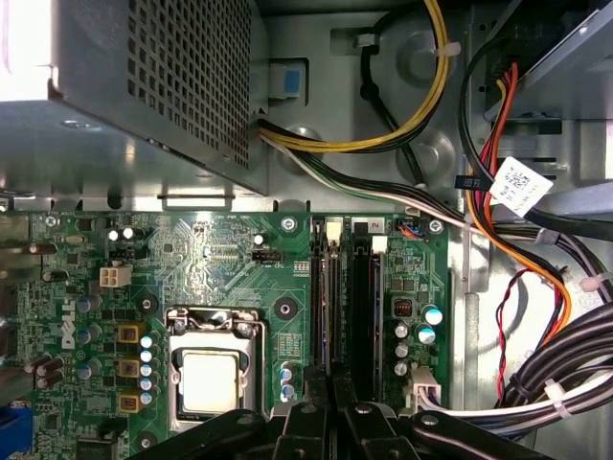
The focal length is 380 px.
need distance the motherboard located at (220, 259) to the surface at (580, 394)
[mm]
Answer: Somewhere around 157 millimetres.
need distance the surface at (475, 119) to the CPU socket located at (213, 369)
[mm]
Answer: Somewhere around 182 millimetres.
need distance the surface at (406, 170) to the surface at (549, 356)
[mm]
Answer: Somewhere around 106 millimetres.
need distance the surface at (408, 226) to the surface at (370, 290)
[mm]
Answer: Somewhere around 36 millimetres.
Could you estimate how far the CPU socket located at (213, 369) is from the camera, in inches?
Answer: 7.6 inches from the camera.
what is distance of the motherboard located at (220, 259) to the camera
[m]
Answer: The camera is 0.198 metres from the motherboard located at (220, 259).
